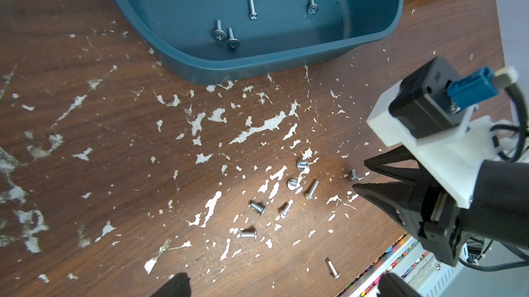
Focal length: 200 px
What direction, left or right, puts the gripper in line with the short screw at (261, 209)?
left
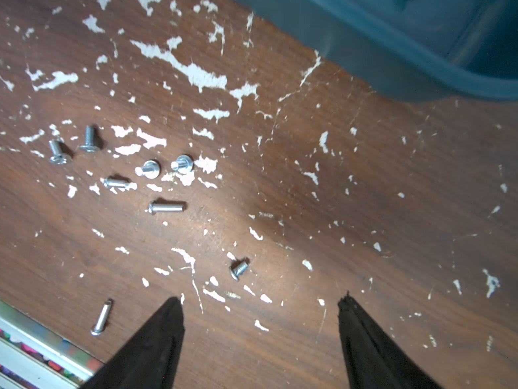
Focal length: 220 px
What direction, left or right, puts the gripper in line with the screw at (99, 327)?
left
